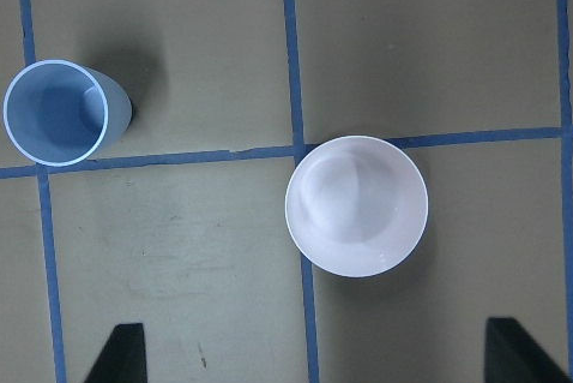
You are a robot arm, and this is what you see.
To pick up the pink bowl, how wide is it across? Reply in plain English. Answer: The pink bowl: about 12.2 centimetres.
